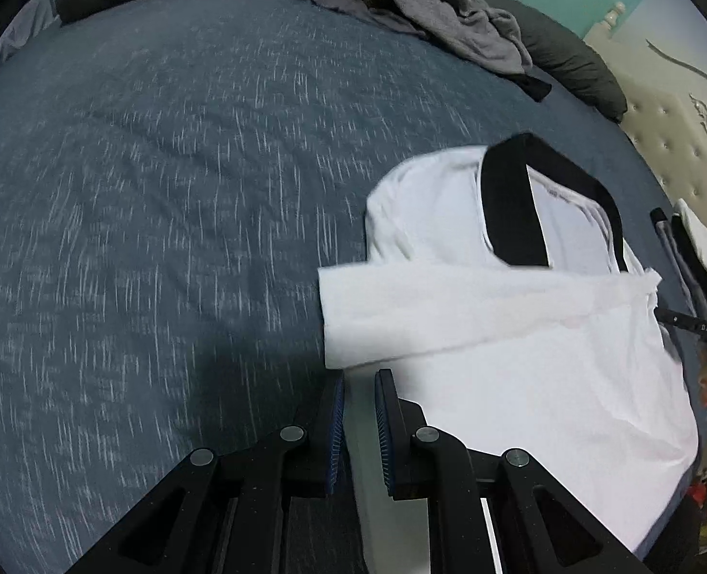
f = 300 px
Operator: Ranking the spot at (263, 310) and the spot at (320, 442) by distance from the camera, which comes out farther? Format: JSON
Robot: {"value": "spot at (263, 310)"}
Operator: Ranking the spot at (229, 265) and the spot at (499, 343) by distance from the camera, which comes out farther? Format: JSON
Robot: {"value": "spot at (499, 343)"}
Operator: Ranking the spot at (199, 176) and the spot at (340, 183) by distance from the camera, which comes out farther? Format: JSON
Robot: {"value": "spot at (340, 183)"}
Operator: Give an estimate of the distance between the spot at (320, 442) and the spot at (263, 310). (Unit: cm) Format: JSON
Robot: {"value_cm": 6.2}
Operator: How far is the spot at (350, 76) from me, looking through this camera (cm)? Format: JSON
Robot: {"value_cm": 21.7}
